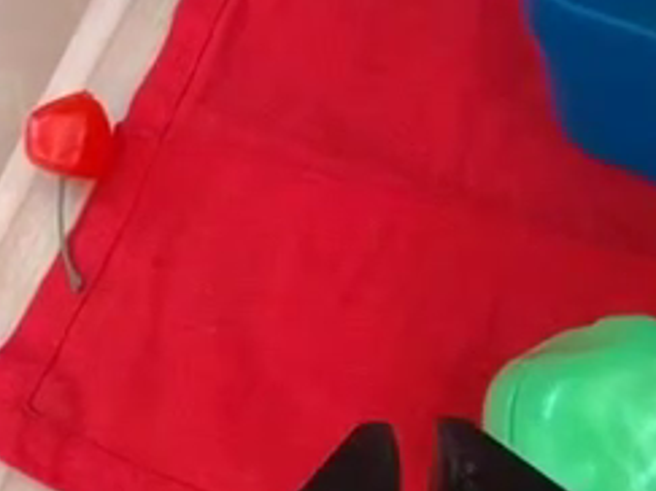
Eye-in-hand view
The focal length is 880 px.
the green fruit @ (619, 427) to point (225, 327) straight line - 10.5 cm
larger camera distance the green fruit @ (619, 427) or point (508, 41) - point (508, 41)
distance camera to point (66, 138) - 24.0 cm
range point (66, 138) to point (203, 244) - 4.8 cm
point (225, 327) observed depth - 22.7 cm
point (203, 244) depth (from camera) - 23.8 cm
